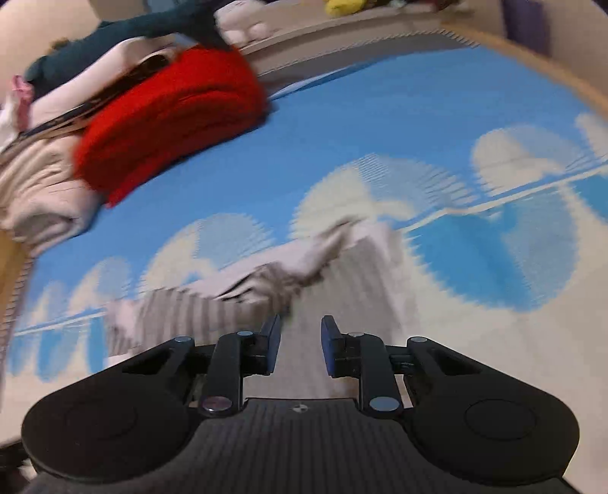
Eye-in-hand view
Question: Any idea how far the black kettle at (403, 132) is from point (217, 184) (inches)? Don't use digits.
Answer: not in this picture

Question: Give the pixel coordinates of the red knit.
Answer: (171, 117)

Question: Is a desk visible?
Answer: nope

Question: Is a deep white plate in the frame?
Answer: nope

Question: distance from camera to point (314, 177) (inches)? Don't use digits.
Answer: eighteen inches

